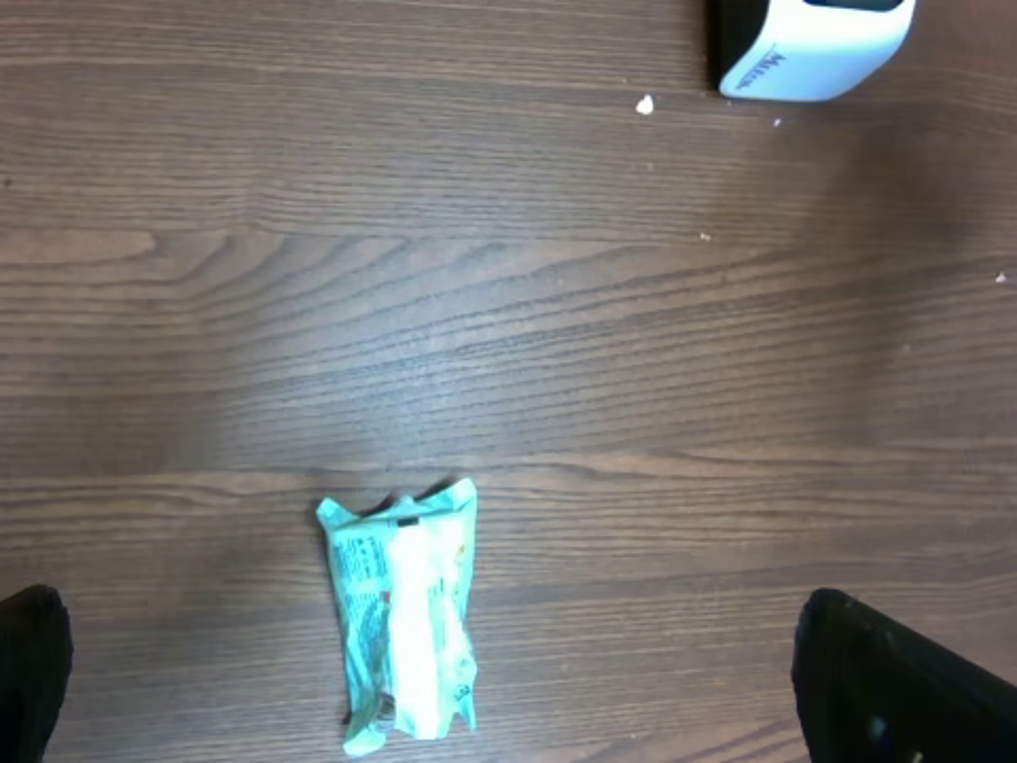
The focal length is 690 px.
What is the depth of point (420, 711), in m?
0.328
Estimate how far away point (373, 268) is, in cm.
37.0
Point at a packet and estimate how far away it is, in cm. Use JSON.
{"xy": [399, 549], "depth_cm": 33.0}
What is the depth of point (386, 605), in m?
0.331
